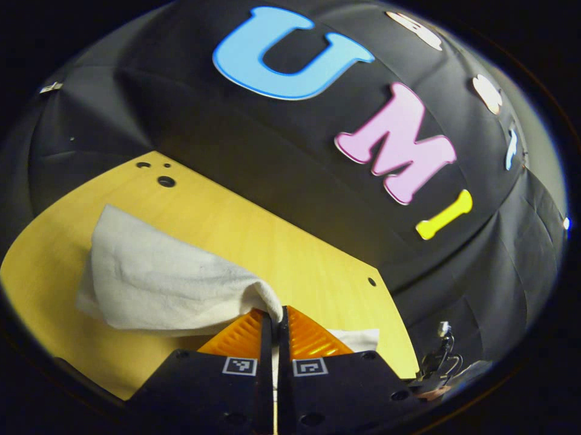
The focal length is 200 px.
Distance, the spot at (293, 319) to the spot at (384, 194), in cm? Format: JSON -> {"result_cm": 55.0}
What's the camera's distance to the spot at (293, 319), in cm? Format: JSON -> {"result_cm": 11.5}
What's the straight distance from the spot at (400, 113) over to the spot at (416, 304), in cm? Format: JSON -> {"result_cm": 105.9}
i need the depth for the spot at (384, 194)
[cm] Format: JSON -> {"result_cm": 55.3}
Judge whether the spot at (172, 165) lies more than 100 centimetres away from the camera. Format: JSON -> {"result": false}
